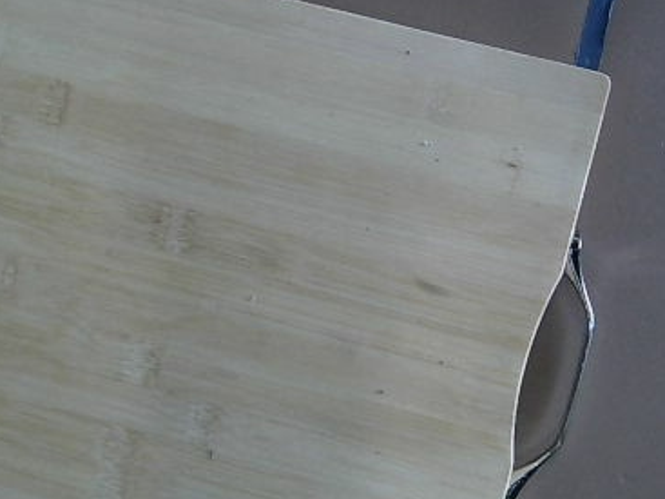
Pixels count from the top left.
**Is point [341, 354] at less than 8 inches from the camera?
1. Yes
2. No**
2

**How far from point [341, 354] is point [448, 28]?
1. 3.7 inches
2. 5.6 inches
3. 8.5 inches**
2

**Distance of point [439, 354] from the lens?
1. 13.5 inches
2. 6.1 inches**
1

